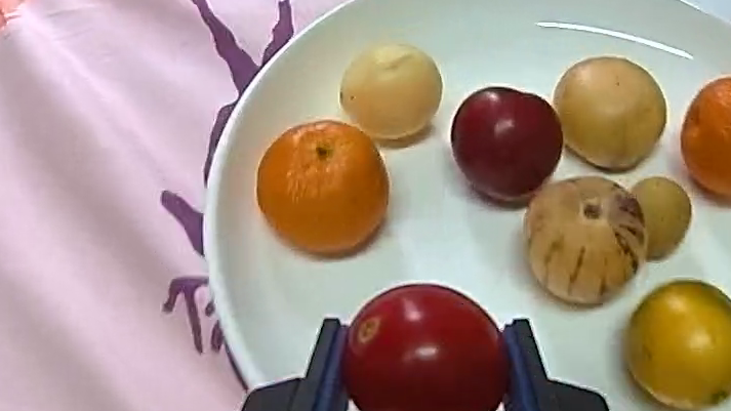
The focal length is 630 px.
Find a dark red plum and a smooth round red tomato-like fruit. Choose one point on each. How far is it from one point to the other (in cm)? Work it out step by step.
Dark red plum: pixel (504, 142), depth: about 21.5 cm
Smooth round red tomato-like fruit: pixel (424, 375), depth: about 10.3 cm
Gap across the image: about 5.3 cm
Depth gap = 21.5 - 10.3 = 11.2 cm
Distance = sqrt(gap across the image^2 + depth gap^2) = sqrt(5.3^2 + 11.2^2) = 12.4 cm
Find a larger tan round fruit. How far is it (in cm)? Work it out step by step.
Position in the image: (610, 114)
Edges: (558, 84), (659, 138)
Span in the image = sqrt((659 - 558)^2 + (138 - 84)^2) = 115 px
Actual span: about 4.5 cm
Depth = focal length * actual span / span in the image = 630 * 4.5 / 115 = 24.7 cm
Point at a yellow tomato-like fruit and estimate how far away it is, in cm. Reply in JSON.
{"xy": [687, 343], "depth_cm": 16.3}
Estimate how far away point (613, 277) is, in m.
0.189
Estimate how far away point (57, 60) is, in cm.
28.7
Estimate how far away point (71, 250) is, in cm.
22.2
